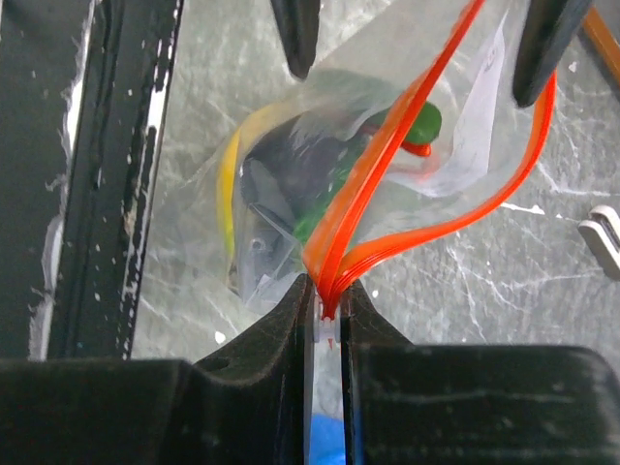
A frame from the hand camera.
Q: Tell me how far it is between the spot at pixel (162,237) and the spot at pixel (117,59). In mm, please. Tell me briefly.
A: Best guess: 149 mm.
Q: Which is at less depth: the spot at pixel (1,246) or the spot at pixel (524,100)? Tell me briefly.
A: That would be the spot at pixel (524,100).
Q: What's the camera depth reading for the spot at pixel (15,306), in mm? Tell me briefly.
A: Approximately 349 mm.
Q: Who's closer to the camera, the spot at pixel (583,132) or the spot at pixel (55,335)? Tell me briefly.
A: The spot at pixel (55,335) is in front.
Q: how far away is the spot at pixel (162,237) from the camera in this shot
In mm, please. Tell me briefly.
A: I'd estimate 377 mm.
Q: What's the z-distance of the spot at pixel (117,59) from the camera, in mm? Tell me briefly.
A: Estimated at 352 mm.
